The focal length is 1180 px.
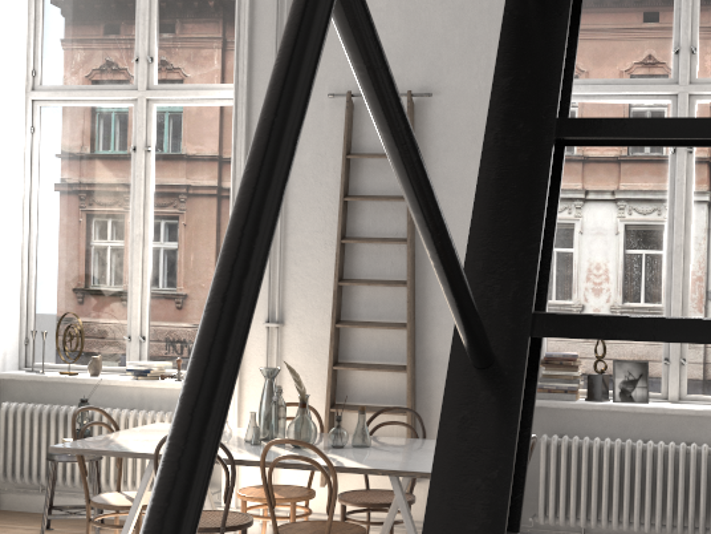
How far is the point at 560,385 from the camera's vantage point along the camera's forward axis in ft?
23.2

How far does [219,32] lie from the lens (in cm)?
814

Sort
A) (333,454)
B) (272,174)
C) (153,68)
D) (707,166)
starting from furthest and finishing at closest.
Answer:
(153,68)
(707,166)
(333,454)
(272,174)

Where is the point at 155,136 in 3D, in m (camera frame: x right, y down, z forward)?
(-1.36, -0.89, 8.28)

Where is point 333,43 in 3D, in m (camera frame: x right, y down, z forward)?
(-0.13, -1.37, 7.33)

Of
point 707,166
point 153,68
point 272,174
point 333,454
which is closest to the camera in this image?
point 272,174

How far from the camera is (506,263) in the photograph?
3.98ft

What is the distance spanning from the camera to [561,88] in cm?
139

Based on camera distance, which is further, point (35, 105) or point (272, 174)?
point (35, 105)

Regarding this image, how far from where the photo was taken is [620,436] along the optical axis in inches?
275

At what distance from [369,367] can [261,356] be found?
74cm

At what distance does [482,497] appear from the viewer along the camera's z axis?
110 cm

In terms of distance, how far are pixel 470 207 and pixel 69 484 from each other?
3.27 meters

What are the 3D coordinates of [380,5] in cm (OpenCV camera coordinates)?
(15, -159, 724)

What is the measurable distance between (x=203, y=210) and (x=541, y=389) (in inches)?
104

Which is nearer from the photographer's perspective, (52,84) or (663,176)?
(663,176)

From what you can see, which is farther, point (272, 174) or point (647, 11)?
point (647, 11)

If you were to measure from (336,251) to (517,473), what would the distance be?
6.02 meters

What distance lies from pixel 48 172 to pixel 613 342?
13.6 feet

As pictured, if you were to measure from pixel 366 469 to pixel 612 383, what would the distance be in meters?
2.38

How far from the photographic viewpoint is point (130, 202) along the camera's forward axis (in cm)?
831

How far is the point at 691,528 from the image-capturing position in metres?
6.65

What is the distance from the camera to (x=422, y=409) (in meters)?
7.10
